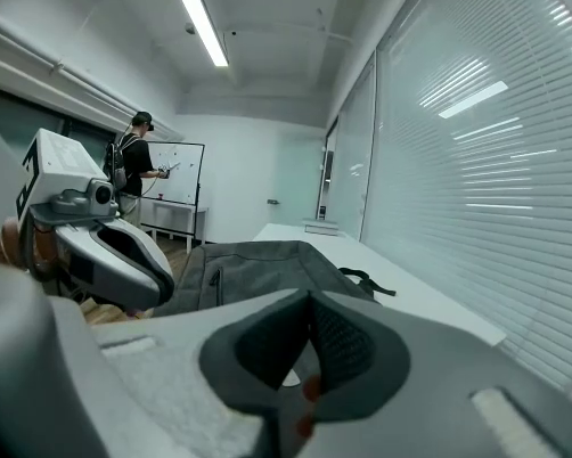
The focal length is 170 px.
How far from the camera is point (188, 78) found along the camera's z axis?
2638mm

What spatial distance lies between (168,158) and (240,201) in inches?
55.46

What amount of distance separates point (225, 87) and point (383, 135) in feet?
11.885

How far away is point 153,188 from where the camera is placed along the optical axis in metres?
2.458

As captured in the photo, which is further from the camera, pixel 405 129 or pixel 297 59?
pixel 297 59

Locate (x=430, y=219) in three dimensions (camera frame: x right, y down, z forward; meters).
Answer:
(0.493, -0.020, 0.471)

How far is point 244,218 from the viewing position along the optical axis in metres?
3.163

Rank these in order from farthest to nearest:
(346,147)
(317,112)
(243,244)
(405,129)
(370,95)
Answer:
(317,112), (346,147), (370,95), (405,129), (243,244)

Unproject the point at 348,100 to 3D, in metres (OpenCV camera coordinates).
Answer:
(0.694, -1.500, 1.594)

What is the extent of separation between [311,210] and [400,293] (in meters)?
2.720

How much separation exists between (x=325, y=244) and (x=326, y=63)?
3.132 m

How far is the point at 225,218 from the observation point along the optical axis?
3188 millimetres

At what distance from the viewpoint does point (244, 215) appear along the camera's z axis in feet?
10.355

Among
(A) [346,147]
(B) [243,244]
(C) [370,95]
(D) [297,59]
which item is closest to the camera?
(B) [243,244]

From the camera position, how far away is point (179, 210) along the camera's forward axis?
9.009 feet

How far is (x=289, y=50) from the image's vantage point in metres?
1.937

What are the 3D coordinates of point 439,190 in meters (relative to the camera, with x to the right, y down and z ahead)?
(0.505, -0.114, 0.427)

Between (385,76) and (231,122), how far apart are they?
2981mm

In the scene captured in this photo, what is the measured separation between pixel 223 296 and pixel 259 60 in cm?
366.2

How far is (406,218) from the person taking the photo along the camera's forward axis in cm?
60.6

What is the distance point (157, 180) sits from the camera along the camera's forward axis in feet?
7.968

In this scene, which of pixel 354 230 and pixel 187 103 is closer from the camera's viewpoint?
pixel 354 230
